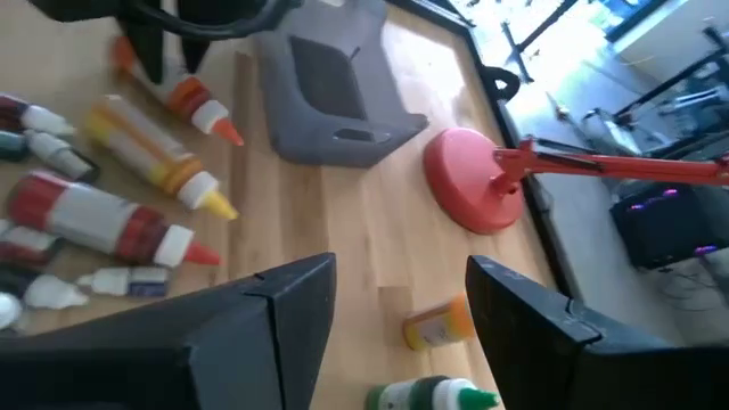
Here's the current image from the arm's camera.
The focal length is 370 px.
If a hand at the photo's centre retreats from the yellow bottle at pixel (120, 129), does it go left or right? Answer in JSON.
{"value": "right"}

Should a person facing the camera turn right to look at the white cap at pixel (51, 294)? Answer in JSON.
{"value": "yes"}

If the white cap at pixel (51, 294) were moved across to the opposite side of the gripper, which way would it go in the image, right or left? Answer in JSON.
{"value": "right"}

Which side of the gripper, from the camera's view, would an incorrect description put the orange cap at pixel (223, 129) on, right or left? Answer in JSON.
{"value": "right"}

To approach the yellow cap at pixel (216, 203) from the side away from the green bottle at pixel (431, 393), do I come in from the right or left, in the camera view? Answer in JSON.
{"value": "left"}

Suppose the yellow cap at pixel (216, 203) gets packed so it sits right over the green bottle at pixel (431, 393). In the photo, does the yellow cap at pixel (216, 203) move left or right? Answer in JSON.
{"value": "right"}

